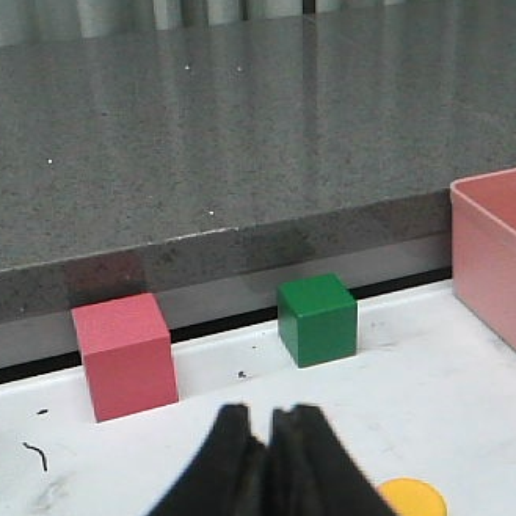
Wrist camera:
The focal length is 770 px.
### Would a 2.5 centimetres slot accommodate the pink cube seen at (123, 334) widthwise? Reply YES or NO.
NO

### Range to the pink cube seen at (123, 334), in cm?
That's 52.7 centimetres.

